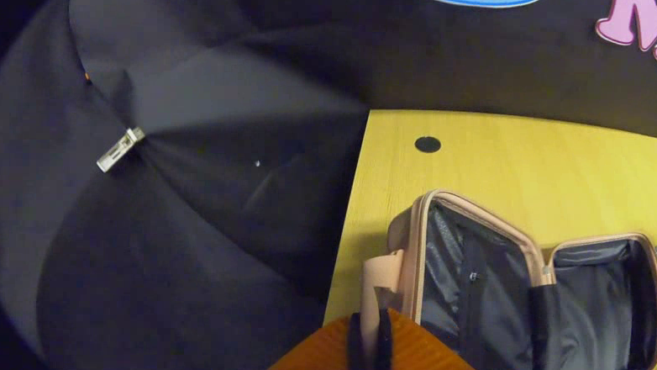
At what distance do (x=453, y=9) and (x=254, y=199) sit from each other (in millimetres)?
527

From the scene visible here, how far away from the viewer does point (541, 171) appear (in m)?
0.398

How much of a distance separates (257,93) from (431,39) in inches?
12.59

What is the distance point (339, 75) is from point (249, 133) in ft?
0.688

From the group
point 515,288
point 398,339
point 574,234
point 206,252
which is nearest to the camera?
point 398,339

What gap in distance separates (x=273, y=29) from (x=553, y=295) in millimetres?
587

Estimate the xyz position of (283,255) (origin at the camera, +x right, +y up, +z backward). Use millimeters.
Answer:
(-106, -177, -594)

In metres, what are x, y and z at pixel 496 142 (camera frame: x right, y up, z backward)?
(0.333, 0.102, -0.469)

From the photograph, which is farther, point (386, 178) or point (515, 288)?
point (386, 178)

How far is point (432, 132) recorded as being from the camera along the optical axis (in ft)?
1.679

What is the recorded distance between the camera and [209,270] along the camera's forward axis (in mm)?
440

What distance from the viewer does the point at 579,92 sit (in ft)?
1.169

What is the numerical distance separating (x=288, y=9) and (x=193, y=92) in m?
0.210

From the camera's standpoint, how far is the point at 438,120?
534 millimetres

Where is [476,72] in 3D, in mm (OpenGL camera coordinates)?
(267, 245, -416)

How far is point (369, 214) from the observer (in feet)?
1.303

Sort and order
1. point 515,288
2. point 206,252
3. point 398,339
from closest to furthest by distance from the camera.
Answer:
1. point 398,339
2. point 515,288
3. point 206,252

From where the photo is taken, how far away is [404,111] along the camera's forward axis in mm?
572

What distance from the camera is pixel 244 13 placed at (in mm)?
341

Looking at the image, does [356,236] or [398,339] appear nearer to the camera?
[398,339]

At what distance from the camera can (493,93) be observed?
17.81 inches

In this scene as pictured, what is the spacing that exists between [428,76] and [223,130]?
393 mm

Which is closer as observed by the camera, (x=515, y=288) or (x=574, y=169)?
(x=515, y=288)
